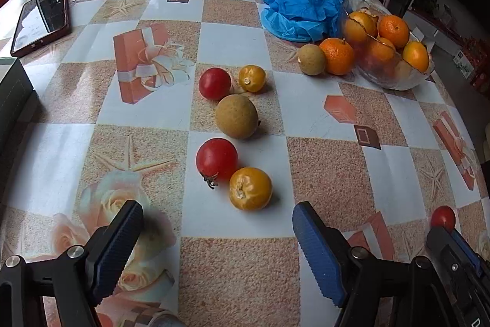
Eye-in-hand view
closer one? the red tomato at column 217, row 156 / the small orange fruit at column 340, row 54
red tomato
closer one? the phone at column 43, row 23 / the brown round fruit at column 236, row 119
brown round fruit
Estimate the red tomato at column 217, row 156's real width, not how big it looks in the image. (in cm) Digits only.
2.3
